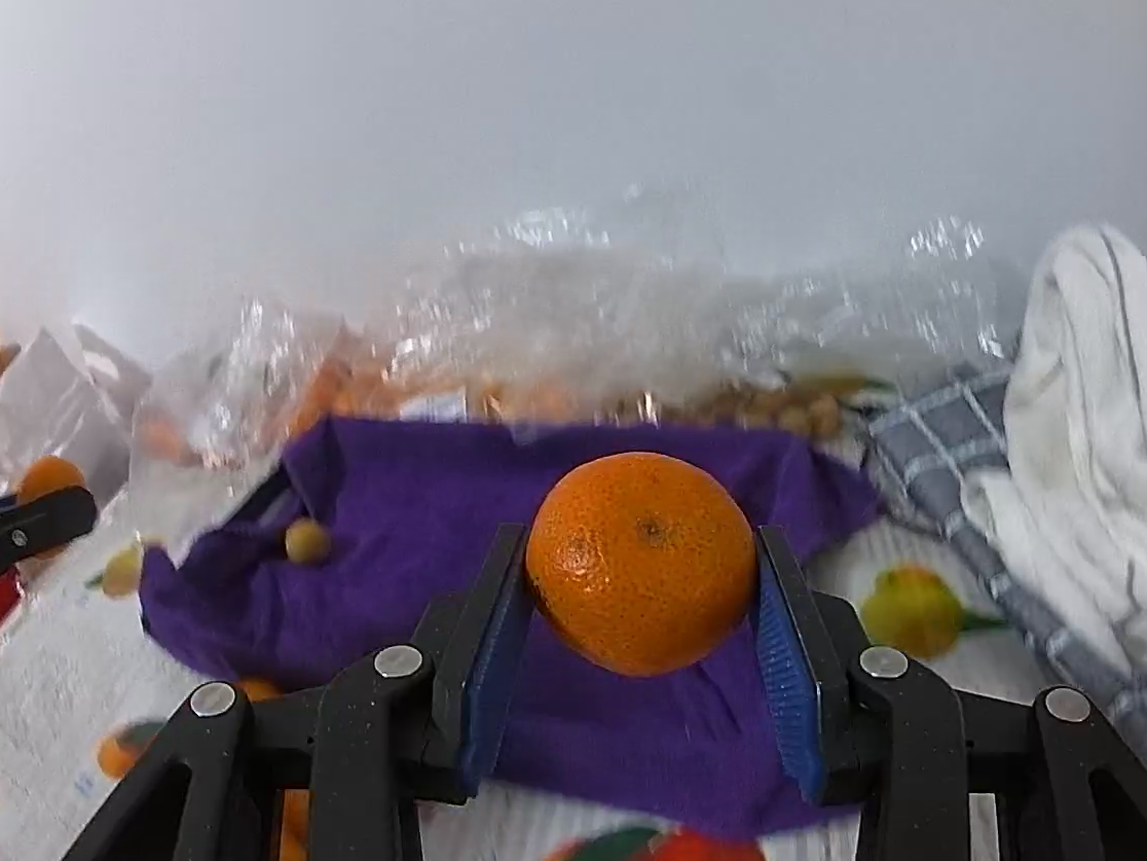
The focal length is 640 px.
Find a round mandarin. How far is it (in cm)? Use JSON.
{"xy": [641, 563], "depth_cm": 10.0}
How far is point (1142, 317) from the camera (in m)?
0.224
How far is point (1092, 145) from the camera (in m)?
0.374
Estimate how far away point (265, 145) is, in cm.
44.1
